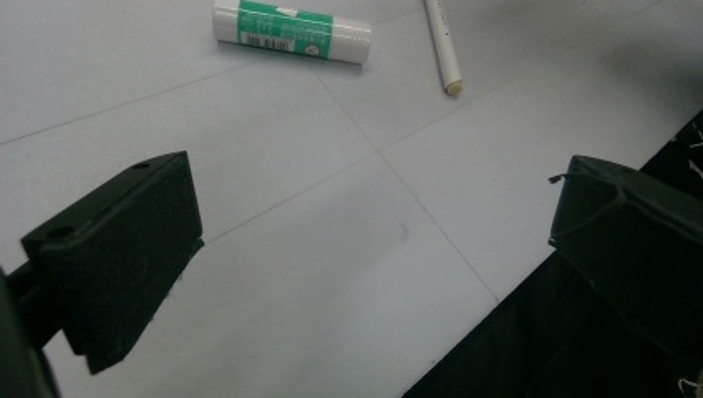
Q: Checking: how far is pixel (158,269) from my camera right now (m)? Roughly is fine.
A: About 0.07 meters
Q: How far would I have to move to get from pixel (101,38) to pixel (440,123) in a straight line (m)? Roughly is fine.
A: About 0.21 meters
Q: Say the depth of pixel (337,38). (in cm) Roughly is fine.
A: About 22 centimeters
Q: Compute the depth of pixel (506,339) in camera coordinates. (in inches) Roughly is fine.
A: About 7 inches
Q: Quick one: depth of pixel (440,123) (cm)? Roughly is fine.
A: About 23 centimeters
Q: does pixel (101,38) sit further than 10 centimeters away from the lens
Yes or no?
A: Yes
